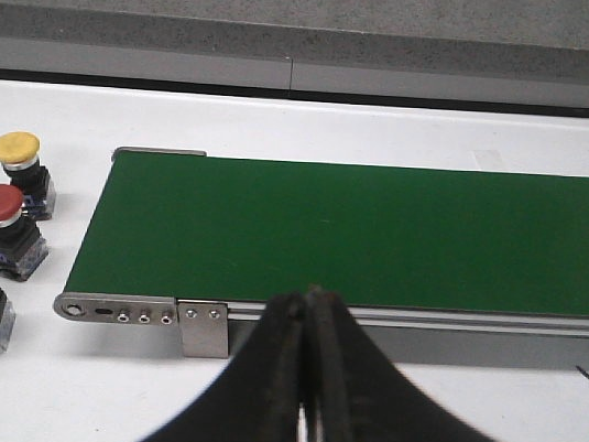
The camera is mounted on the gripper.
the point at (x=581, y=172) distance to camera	60cm
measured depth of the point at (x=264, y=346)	9cm
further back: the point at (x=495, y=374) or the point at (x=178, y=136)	the point at (x=178, y=136)
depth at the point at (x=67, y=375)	40cm
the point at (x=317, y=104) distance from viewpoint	65cm
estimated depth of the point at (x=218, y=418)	7cm
